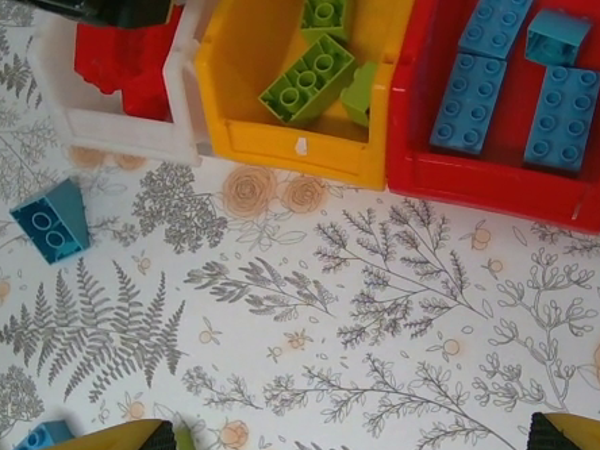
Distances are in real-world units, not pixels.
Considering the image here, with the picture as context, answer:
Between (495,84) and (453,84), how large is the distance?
0.025m

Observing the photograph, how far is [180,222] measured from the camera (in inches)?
15.22

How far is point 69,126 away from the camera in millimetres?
393

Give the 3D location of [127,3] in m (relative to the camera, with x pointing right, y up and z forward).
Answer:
(-0.079, 0.102, 0.252)

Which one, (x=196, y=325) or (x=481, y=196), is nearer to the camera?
(x=481, y=196)

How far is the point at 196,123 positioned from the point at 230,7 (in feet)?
0.242

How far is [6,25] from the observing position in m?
0.509

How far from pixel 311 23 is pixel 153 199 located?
17.1 cm

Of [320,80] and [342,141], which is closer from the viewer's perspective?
[342,141]

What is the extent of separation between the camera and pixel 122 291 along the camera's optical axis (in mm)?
387

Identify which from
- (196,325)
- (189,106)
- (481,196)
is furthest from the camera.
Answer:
(196,325)

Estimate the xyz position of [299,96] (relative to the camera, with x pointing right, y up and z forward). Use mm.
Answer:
(0, 85, 356)

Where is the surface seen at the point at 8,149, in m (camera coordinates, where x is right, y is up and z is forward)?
(-0.243, 0.063, 0.463)

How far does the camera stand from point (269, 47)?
1.224 feet

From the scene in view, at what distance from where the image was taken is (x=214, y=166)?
15.36 inches

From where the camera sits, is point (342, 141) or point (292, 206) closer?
point (342, 141)

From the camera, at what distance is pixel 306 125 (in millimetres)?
364

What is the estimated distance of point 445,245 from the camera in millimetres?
319

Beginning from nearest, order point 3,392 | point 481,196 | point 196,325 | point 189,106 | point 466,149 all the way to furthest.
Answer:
point 481,196 < point 466,149 < point 189,106 < point 196,325 < point 3,392

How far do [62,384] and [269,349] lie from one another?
0.516ft

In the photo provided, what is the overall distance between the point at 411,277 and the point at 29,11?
42.8 cm

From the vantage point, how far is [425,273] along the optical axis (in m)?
0.318

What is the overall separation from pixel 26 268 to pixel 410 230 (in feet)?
0.969
